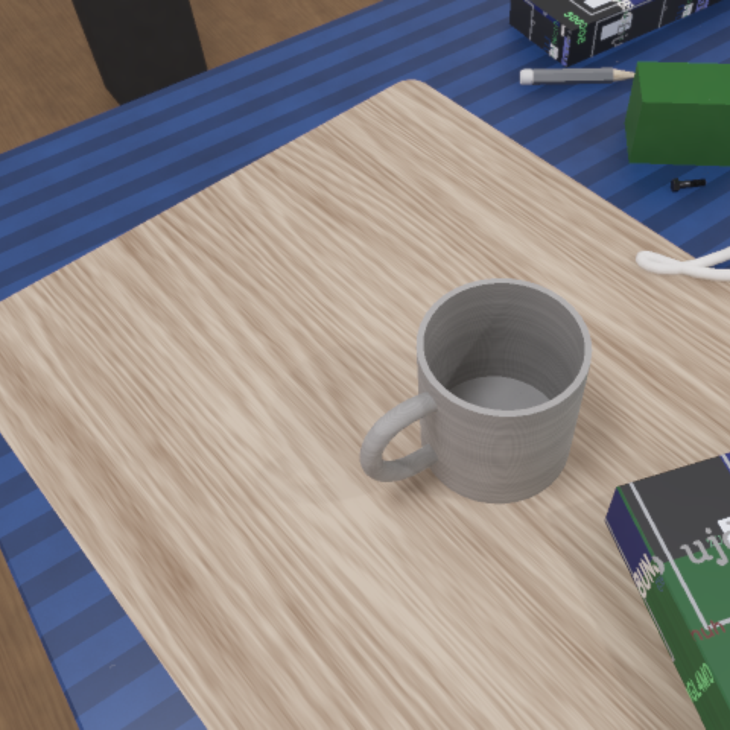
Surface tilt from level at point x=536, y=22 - 90 degrees
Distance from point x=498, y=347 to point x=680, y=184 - 8 inches
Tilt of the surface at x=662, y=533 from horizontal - 0 degrees
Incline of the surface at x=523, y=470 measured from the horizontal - 90 degrees
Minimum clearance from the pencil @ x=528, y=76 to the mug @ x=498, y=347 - 10 inches
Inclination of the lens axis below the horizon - 53 degrees
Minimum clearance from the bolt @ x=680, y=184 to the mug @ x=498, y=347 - 7 inches
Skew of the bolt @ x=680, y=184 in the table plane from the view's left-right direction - 5 degrees
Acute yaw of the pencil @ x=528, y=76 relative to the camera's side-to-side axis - 2 degrees
